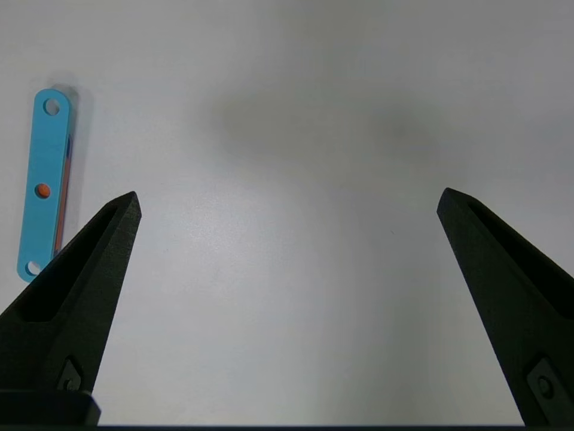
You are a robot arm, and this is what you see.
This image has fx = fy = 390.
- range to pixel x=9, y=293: 24.6 cm
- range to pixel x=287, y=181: 24.7 cm
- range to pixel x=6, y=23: 21.4 cm
